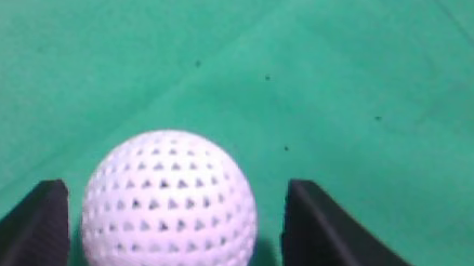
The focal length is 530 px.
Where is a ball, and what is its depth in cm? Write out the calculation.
Pixel: (169, 217)
Edges: (81, 222), (255, 222)
Size in pixels = 255 - 81 = 174 px
Real size ≈ 3.7 cm
Distance from the camera = focal length · real size / size in pixels = 530 · 3.7 / 174 = 11.3 cm
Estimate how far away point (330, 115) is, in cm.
14.9
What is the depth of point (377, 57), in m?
0.15
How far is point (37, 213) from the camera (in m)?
0.10
